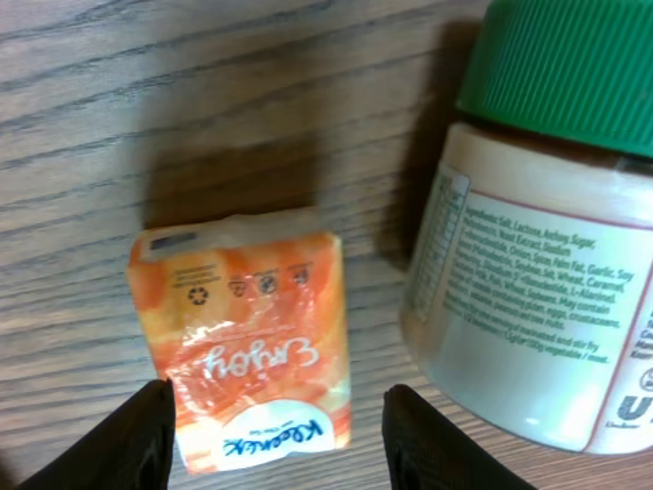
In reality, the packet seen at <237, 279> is 4.5 cm wide.
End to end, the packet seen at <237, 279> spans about 6.4 cm.
